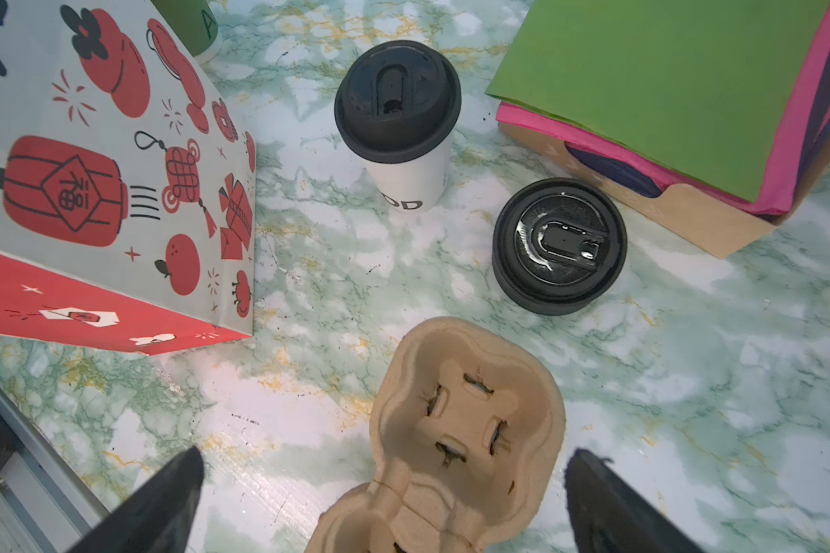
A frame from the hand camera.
[request] Any idea how wide the black lid near column 397, row 97 is? [cm] Roughly is fine. Reply in plain English.
[reply] Around 8 cm, I'd say.
[request] the depth at the cup near column 188, row 4? [cm] Roughly is fine. Reply in plain English.
[reply] It's roughly 42 cm from the lens.
[request] Guess how far the black lid near column 397, row 97 is from the lens. [cm] Roughly is fine. Reply in plain English.
[reply] Roughly 24 cm.
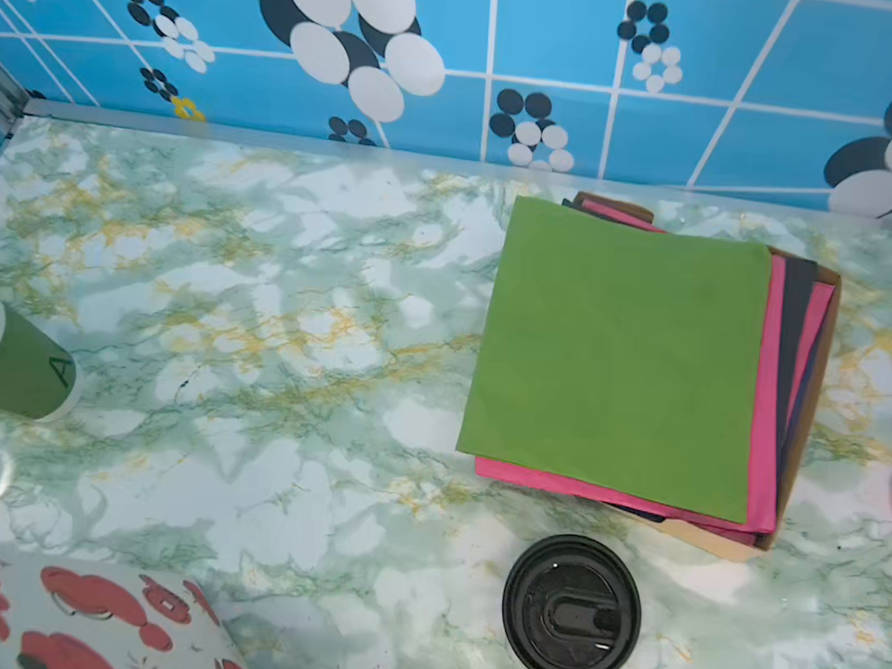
[request] Any idea how wide the top green napkin is? [cm] Roughly is fine. Reply in plain English.
[reply] Around 19 cm, I'd say.
[request] the depth at the top green napkin? [cm] Roughly is fine. Reply in plain English.
[reply] It's roughly 40 cm from the lens.
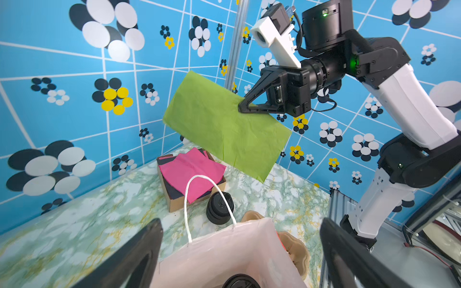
[request] Any idea how wide the green napkin is? [cm] Roughly is fine. Reply in plain English.
[reply] Around 8 cm, I'd say.
[request] the depth at the brown box? [cm] Roughly is fine. Reply in plain English.
[reply] It's roughly 52 cm from the lens.
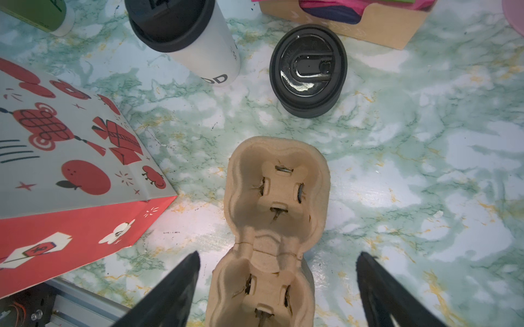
[request] the depth at the black lid near column 308, row 65? [cm] Roughly is fine. Reply in plain English.
[reply] It's roughly 20 cm from the lens.
